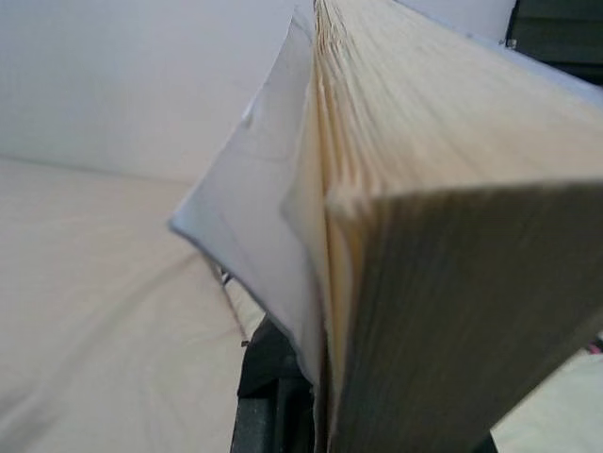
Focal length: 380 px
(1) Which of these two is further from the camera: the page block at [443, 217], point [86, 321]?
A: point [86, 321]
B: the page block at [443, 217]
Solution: A
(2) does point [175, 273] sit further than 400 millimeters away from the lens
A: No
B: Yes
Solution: B
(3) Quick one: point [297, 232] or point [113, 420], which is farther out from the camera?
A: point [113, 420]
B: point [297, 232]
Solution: A
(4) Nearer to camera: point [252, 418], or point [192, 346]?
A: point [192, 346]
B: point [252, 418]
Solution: B
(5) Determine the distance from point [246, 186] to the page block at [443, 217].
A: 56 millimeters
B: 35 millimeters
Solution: B
